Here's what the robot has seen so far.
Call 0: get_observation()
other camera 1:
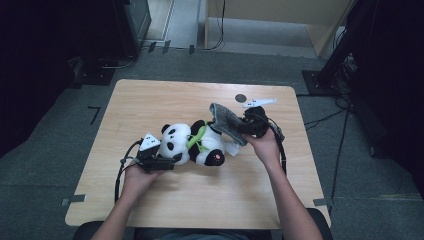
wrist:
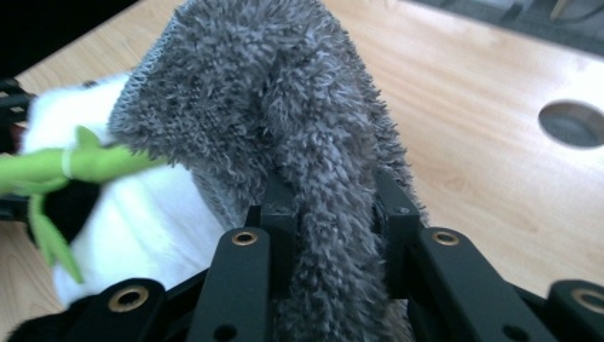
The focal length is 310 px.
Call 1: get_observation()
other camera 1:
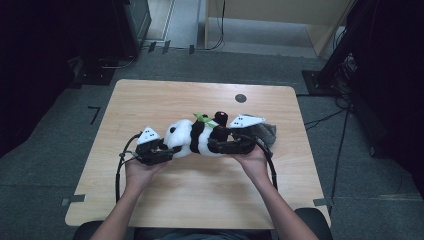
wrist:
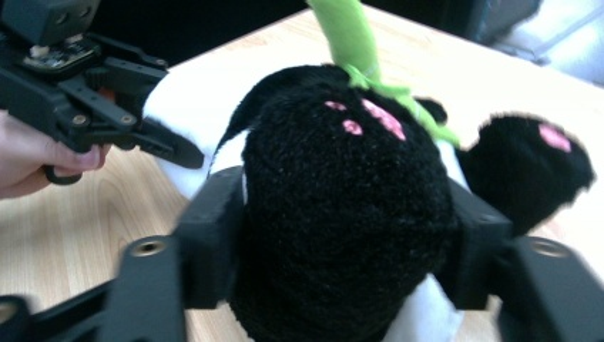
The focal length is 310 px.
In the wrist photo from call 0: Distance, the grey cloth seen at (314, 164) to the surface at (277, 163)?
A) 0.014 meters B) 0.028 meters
A
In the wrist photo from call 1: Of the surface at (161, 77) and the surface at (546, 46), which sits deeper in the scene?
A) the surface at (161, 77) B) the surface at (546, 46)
B
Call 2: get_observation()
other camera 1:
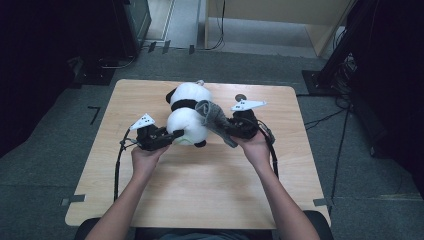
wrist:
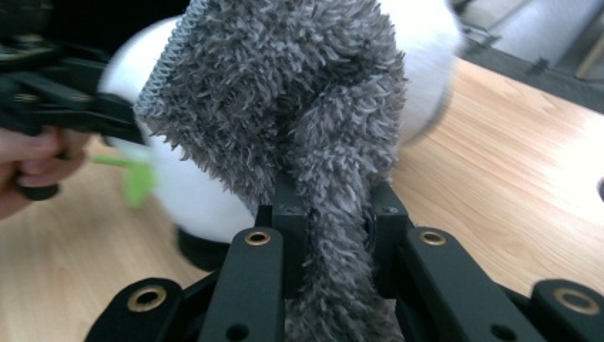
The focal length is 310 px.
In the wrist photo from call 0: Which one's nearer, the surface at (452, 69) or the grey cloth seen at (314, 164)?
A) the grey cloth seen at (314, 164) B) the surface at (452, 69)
A
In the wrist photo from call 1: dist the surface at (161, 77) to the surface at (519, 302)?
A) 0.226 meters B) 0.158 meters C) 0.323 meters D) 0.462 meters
A
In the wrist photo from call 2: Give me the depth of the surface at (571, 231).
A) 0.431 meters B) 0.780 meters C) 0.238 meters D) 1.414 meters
C
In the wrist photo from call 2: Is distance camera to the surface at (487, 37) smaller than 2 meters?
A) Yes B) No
A
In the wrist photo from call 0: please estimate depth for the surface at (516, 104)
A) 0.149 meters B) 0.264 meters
B
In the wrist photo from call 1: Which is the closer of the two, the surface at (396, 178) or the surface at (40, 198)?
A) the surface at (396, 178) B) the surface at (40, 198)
A
